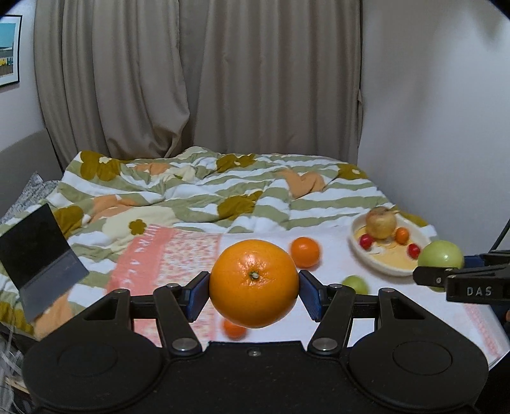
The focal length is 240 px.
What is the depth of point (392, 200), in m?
1.155
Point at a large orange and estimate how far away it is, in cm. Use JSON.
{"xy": [254, 283], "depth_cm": 12.5}
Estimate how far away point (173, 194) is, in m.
0.983
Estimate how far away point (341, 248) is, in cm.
45.7
